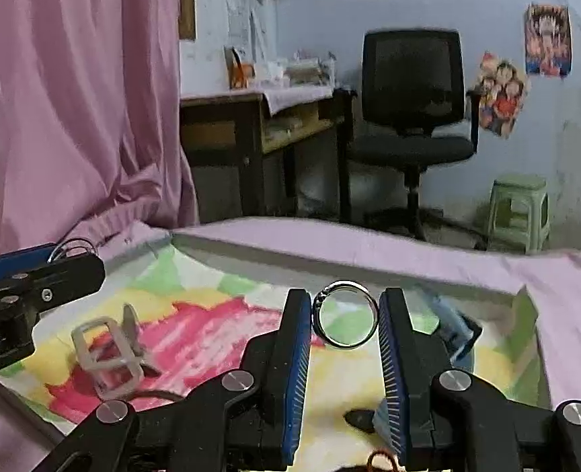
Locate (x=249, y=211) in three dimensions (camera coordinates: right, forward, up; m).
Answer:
(-0.105, 1.047, 0.061)

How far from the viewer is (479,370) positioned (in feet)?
0.85

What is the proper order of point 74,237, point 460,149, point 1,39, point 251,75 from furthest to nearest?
1. point 251,75
2. point 460,149
3. point 74,237
4. point 1,39

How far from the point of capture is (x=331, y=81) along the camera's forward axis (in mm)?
1818

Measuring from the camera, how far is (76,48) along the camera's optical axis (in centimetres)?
71.2

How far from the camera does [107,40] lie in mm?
771

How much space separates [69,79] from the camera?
722mm

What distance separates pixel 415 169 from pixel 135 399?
149.6 centimetres

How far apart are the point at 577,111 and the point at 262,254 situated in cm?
198.0

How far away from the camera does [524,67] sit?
5.385ft

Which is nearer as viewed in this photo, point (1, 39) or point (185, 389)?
point (185, 389)

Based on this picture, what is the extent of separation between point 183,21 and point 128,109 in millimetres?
564

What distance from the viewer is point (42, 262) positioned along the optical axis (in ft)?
0.58

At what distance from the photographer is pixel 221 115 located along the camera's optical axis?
980 mm

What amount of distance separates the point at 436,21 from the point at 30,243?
1.90 m

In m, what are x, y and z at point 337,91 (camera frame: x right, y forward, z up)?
(0.178, 1.554, 0.569)

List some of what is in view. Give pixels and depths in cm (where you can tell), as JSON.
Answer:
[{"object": "grey hair clip", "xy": [111, 351], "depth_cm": 25.5}, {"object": "liner", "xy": [228, 315], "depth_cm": 34.0}, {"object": "smaller dark metal ring", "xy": [344, 315]}, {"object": "tray", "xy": [528, 301], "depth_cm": 27.4}]

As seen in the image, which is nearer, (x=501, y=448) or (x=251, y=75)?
(x=501, y=448)
